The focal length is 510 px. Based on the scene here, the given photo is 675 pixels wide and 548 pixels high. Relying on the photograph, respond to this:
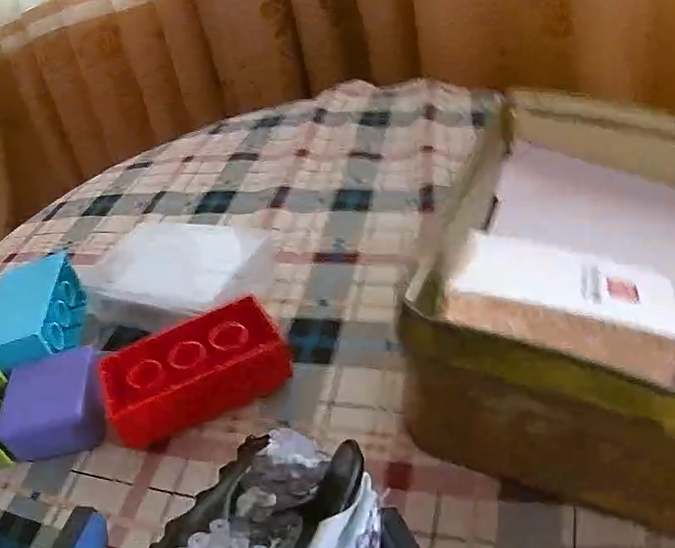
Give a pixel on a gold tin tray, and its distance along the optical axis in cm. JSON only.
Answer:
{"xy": [625, 428], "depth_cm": 10.4}

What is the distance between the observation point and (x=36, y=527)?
0.134 m

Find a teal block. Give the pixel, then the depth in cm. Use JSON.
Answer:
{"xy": [32, 320], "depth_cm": 18.0}

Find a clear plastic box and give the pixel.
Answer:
(182, 266)

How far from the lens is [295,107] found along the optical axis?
392 mm

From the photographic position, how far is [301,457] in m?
0.100

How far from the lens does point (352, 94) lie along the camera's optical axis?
1.286ft

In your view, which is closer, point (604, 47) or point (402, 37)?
point (604, 47)

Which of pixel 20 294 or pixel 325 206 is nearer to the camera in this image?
pixel 20 294

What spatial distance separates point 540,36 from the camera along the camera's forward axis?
1.418 ft

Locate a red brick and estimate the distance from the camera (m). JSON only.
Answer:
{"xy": [196, 370], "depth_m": 0.161}

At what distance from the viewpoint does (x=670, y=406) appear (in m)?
0.094

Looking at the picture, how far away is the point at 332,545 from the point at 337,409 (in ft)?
0.269

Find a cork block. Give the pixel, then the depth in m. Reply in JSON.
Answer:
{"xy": [559, 316], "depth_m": 0.139}

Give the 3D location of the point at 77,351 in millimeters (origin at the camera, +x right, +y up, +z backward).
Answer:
(-100, -28, -178)

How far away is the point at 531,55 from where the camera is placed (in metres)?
0.450

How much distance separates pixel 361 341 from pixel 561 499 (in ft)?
0.308

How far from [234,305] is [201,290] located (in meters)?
0.017

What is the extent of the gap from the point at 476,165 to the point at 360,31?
414 mm

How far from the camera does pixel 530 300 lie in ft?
0.472

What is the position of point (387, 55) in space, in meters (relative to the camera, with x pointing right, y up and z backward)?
(0.062, 0.237, -0.515)

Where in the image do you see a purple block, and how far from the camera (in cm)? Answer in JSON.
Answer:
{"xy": [53, 404], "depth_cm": 15.5}

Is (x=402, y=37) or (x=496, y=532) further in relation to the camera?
(x=402, y=37)
